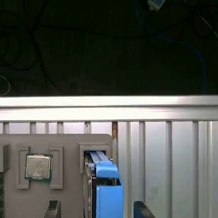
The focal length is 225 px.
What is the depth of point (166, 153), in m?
0.329
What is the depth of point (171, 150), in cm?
32.9
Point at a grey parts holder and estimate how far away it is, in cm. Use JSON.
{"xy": [72, 145], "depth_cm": 32.0}
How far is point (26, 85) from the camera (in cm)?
115.3
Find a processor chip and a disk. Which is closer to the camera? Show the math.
Processor chip: pixel (38, 166), depth ≈ 30.7 cm
Disk: pixel (107, 199), depth ≈ 16.9 cm
Comparison: 16.9 < 30.7
Closer to the camera: disk
